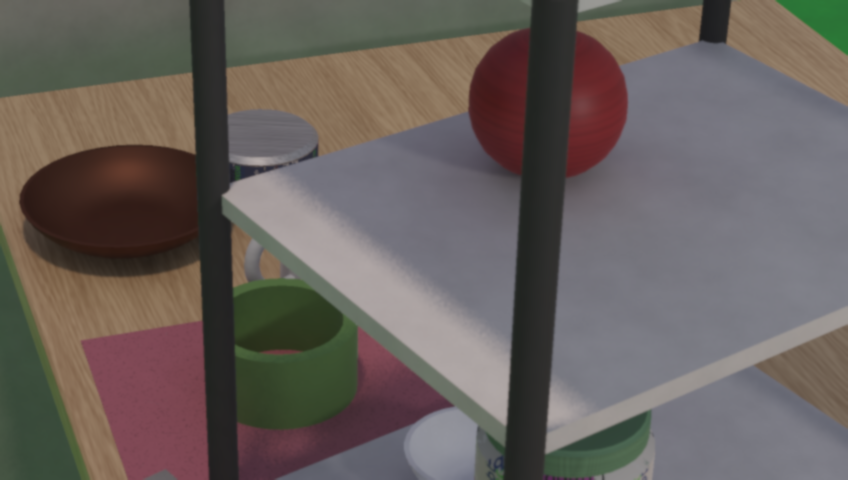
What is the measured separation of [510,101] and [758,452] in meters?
0.30

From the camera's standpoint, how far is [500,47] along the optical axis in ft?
3.03

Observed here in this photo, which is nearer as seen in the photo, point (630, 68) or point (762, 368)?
point (630, 68)

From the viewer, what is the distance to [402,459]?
1.07 meters

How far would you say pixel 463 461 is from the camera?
1060 millimetres

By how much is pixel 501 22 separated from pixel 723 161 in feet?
2.44

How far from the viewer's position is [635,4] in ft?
5.69

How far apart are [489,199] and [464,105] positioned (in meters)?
0.56

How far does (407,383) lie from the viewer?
1150mm

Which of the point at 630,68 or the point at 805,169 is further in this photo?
the point at 630,68

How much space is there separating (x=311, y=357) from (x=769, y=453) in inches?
10.71

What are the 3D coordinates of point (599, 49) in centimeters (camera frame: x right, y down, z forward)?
(8.7, -9.4, 92.2)

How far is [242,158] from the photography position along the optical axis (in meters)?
1.33

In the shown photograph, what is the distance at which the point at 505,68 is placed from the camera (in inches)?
35.85

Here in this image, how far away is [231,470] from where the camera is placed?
1012 millimetres

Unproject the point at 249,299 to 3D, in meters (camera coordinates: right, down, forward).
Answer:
(-0.108, 0.037, 1.151)
